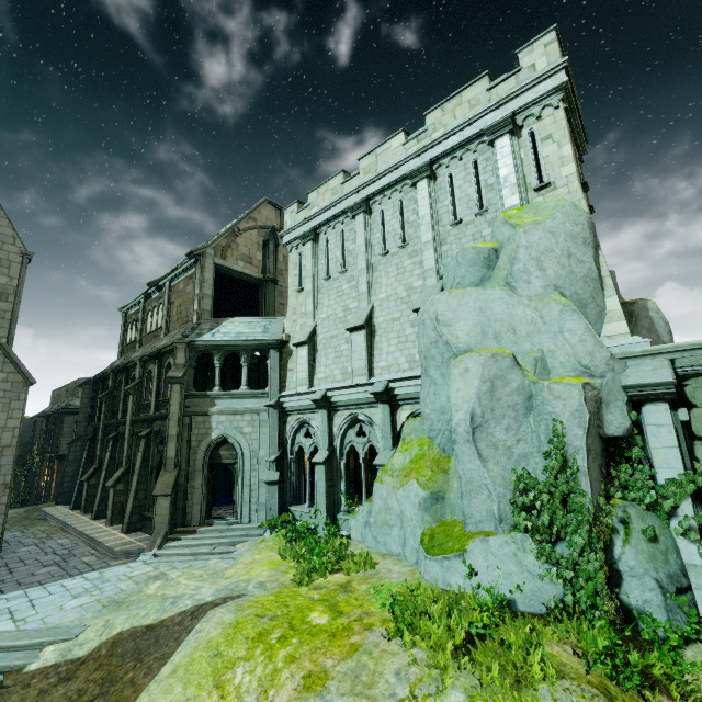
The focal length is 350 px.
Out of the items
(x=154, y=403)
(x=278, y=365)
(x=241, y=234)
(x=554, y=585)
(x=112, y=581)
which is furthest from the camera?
(x=241, y=234)

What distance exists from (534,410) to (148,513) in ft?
57.6

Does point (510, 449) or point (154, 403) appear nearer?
point (510, 449)

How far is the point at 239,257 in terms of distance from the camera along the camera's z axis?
22.2m

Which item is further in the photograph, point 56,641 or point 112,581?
point 112,581

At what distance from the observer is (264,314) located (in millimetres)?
22453

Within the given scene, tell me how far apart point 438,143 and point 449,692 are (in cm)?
1571

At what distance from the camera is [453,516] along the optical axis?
9.18m

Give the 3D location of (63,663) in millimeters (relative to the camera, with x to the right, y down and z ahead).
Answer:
(-6319, 6849, 7703)

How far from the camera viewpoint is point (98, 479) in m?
22.3

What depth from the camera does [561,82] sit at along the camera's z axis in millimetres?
10930

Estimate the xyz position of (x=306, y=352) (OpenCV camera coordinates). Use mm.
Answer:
(-2055, 76, 16234)

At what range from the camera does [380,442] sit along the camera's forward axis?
13.3 m

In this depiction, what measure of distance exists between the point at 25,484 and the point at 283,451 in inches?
1645

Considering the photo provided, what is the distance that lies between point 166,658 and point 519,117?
17515 mm

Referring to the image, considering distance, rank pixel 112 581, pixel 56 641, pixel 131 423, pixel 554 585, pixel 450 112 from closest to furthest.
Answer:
1. pixel 554 585
2. pixel 56 641
3. pixel 112 581
4. pixel 450 112
5. pixel 131 423

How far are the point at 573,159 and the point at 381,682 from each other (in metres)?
13.6

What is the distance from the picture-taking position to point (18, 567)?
44.4 ft

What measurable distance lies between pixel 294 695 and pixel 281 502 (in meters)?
11.1

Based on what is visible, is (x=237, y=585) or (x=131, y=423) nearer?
(x=237, y=585)

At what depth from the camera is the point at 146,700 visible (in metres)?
6.09

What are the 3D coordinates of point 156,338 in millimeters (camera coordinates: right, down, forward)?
(-12896, -836, 23250)

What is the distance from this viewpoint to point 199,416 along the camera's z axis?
1698cm
